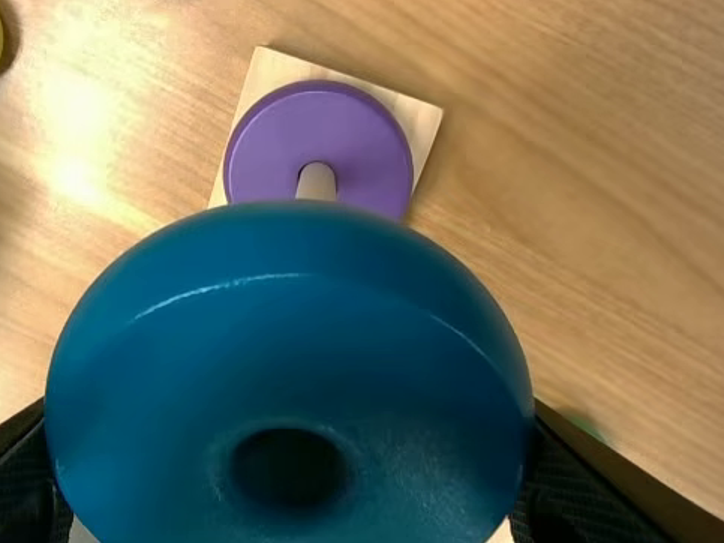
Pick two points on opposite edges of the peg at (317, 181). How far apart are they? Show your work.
Actual size ≈ 1.4 cm
Endpoints: (298, 180), (335, 182)
Size in the image = √((335 − 298)² + (182 − 180)²) = 37 px
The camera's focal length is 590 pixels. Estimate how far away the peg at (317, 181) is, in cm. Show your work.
Depth = focal length × actual size / size in the image = 590 × 1.4 / 37 = 22.3 cm
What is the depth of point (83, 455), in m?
0.08
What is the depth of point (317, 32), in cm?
25.4
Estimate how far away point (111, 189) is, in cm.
28.1
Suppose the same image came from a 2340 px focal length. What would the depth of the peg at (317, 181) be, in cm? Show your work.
Depth = focal length × actual size / size in the image = 2340 × 1.4 / 37 = 88.5 cm
